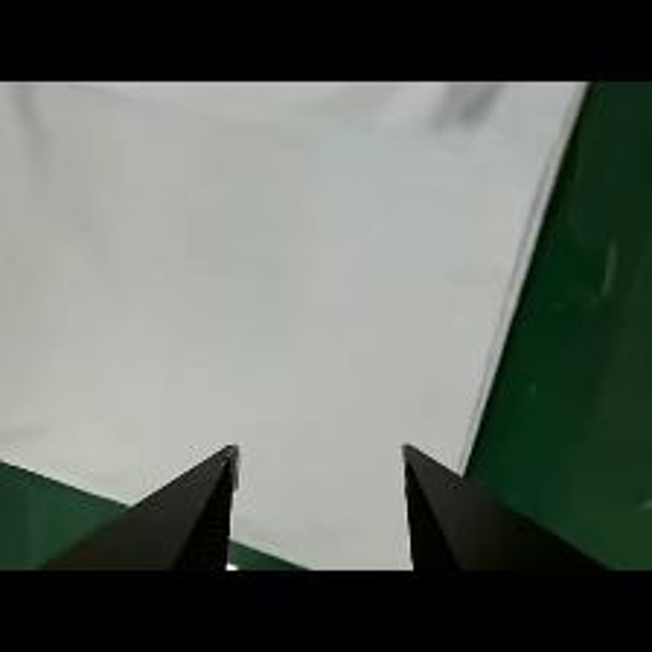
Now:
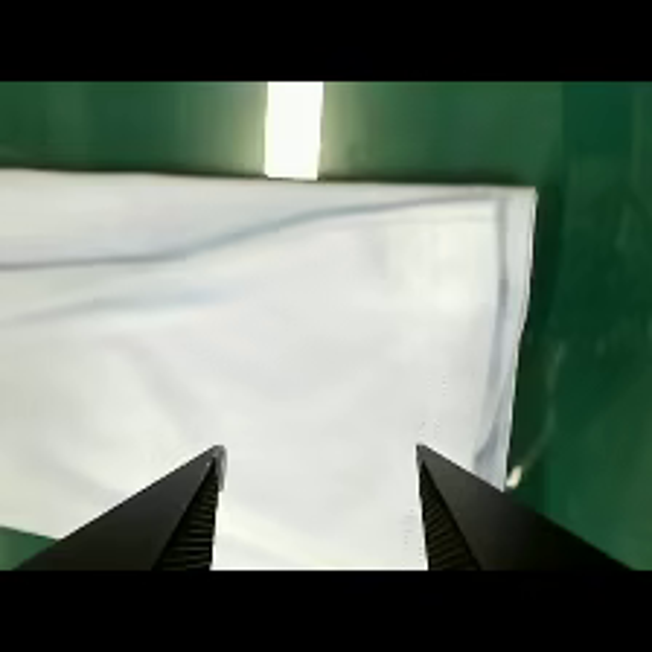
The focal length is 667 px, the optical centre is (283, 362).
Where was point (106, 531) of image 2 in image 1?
on the gripper
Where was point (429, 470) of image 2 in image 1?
on the gripper
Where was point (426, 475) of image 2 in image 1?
on the gripper
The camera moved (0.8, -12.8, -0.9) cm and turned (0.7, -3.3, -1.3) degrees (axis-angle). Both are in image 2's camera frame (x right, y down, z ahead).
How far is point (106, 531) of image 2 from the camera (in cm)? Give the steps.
In image 1: it moves with the camera, so can't triangulate
Depth ≈ 11.8 cm
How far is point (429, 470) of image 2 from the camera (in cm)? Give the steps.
In image 1: it moves with the camera, so can't triangulate
Depth ≈ 15.0 cm
